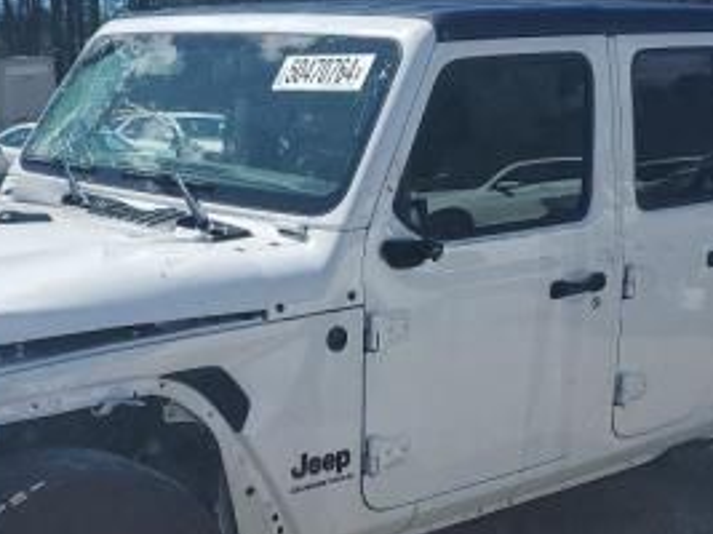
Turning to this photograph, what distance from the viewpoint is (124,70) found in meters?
4.92

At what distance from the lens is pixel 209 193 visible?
166 inches

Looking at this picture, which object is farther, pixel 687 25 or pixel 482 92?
pixel 687 25

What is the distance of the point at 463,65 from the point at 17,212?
1436 millimetres

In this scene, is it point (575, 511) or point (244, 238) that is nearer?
point (244, 238)

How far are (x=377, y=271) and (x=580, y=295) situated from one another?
0.90 metres

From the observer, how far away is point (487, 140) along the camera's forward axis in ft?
14.0

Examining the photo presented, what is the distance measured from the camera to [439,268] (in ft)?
13.1

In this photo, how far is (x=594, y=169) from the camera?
4571 mm

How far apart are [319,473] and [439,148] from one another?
3.46ft

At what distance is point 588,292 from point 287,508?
1.34m

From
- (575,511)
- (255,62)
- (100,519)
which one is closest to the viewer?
(100,519)

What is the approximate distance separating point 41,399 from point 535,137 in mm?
1939

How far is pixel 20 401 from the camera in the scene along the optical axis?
3.18 meters

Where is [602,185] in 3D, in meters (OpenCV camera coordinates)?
(0.81, -0.26, 4.58)

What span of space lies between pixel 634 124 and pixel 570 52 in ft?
1.22

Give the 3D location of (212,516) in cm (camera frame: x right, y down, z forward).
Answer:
(-38, 67, 355)

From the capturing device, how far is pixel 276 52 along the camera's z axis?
438cm

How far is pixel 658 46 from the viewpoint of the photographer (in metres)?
4.87

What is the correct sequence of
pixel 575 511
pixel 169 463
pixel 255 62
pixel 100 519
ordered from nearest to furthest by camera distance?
pixel 100 519, pixel 169 463, pixel 255 62, pixel 575 511

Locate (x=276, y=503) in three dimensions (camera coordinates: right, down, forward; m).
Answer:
(-0.22, 0.66, 3.71)

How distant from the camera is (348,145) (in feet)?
13.1

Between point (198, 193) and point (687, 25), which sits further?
point (687, 25)
